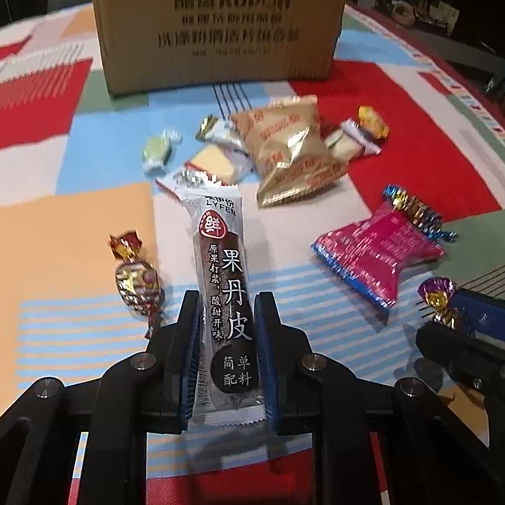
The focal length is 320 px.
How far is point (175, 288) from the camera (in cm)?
17.2
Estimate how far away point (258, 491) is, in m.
0.108
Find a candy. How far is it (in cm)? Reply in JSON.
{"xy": [137, 278], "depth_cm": 15.6}
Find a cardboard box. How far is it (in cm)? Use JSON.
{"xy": [186, 10], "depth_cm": 23.0}
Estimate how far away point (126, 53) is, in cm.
24.9
